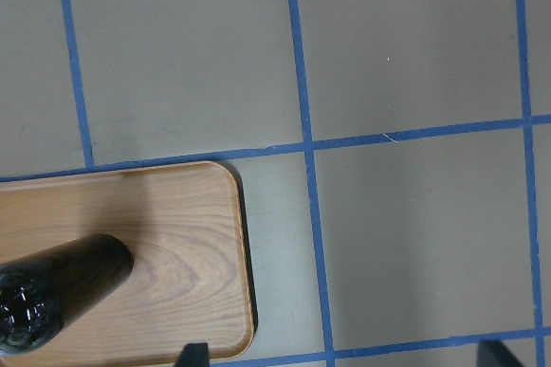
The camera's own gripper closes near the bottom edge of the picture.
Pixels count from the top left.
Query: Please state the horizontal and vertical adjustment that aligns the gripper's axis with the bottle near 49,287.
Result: Left by 217 mm and down by 37 mm
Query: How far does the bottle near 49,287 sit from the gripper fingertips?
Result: 286 mm
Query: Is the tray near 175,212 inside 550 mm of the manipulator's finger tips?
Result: Yes
